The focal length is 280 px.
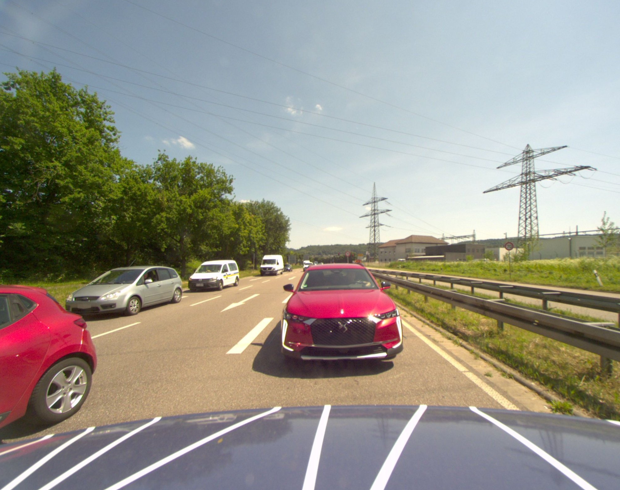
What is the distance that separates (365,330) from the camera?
3617mm

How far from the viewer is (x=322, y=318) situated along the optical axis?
12.8ft

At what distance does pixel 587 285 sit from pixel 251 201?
2038 inches

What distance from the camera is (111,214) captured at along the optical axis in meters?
21.2

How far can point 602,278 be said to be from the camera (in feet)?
55.7

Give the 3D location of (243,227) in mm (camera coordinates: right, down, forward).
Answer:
(-7511, -1951, 33205)

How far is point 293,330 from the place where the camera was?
3.91m

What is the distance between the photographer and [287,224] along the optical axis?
55.1 meters

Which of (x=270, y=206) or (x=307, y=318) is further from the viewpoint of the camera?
(x=270, y=206)

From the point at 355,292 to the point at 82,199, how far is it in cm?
1979

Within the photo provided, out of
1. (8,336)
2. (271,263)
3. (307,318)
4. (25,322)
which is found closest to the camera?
(8,336)

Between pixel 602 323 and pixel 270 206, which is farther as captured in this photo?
pixel 270 206

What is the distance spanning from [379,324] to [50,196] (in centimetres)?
2570

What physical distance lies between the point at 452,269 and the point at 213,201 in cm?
3196

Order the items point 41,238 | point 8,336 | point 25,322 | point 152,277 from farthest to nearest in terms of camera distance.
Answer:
point 41,238 → point 152,277 → point 25,322 → point 8,336

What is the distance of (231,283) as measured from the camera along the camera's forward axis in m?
18.5

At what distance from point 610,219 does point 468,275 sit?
12910mm

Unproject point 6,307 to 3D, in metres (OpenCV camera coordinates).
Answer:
(-2.90, 0.61, 2.89)

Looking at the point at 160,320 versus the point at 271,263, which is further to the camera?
the point at 271,263

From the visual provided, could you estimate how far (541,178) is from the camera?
51.2 m

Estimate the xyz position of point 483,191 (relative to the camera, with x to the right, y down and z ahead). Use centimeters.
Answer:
(3884, -1176, 6138)

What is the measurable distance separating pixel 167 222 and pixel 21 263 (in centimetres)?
986

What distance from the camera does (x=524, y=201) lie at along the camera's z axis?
5265 centimetres
